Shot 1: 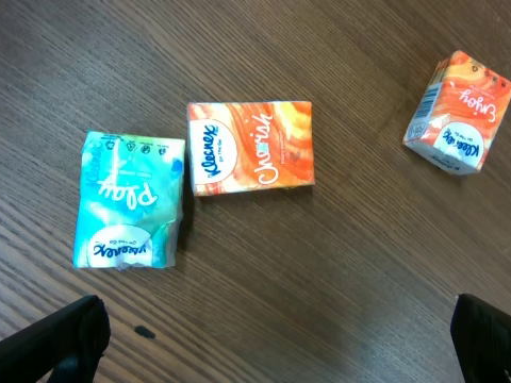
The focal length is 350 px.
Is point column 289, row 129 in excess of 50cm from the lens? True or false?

False

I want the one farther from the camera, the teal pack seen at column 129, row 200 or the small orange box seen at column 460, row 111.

The small orange box

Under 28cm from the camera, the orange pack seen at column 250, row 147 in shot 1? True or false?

True

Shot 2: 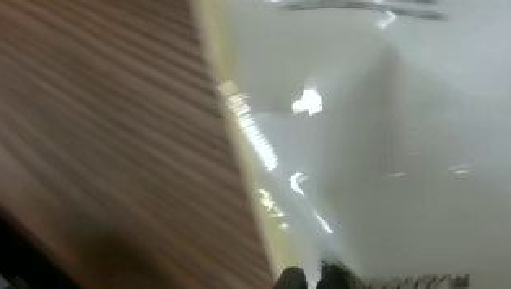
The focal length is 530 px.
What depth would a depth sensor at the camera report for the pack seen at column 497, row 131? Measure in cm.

9.7cm

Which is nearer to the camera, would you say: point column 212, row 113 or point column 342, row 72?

Point column 342, row 72

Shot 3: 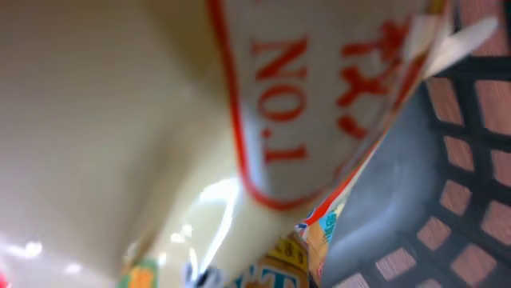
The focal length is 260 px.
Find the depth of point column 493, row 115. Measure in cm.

10.1cm

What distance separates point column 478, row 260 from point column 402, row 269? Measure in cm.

3.6cm

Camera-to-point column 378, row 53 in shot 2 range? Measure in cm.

10.4cm

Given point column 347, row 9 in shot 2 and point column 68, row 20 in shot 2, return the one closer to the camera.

Point column 347, row 9 in shot 2

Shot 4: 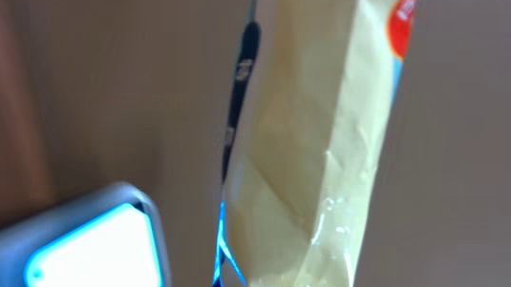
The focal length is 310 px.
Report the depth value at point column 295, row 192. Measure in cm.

6.1cm

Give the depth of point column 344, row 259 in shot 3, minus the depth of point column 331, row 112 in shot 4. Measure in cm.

10.7cm

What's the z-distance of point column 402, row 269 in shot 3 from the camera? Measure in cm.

14.9cm

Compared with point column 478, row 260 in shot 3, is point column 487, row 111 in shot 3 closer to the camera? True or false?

True

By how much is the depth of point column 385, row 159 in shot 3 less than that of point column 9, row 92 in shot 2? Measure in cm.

12.5cm

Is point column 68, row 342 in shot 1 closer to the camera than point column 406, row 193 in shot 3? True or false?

True

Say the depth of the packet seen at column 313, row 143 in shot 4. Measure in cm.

6.0cm

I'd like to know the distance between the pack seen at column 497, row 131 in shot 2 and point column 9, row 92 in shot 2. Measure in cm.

24.9cm

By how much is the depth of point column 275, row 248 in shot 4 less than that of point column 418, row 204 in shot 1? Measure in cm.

19.3cm

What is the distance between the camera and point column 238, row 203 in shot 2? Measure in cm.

17.9cm

